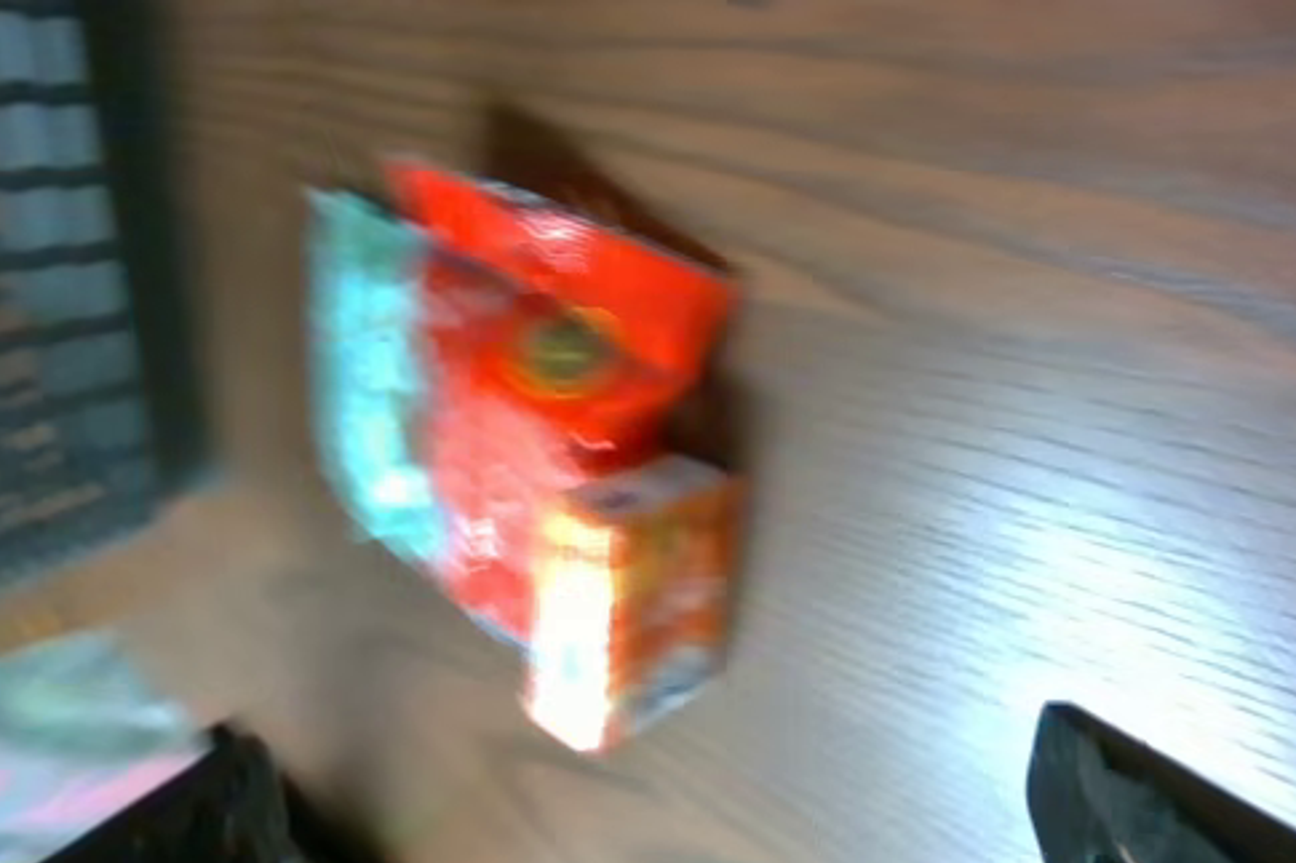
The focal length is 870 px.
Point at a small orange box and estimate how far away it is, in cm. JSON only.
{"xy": [637, 533], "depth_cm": 21.8}
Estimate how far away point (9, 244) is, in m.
0.393
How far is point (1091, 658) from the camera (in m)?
0.190
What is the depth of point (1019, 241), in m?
0.177
